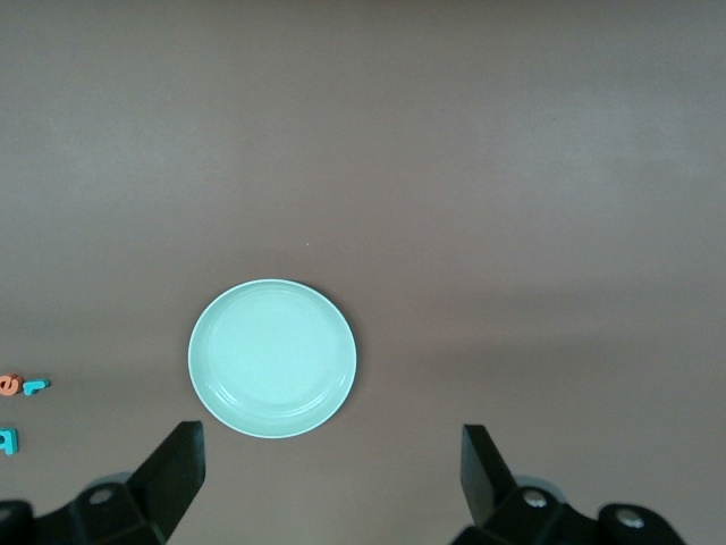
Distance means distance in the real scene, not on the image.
Measured point to point, the spot at (353, 526) and the spot at (213, 82) are 0.589 m apart.
The photo places the spot at (203, 277) at a depth of 0.528 m.
The camera is separated from the spot at (532, 147) by 0.527 m.
Between the spot at (644, 469) and the spot at (213, 82), the one more in the foreground is the spot at (213, 82).
The photo places the spot at (618, 528) at a depth of 0.093 m.
